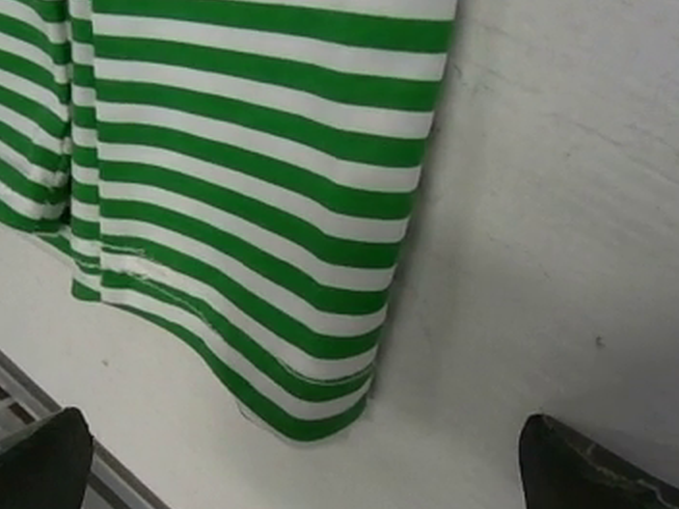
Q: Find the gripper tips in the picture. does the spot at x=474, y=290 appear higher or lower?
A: higher
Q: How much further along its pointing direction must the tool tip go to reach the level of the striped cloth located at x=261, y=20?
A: ~0.054 m
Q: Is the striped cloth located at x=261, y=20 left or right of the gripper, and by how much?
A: left: 0.008 m
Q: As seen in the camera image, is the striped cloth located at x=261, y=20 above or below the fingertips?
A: above
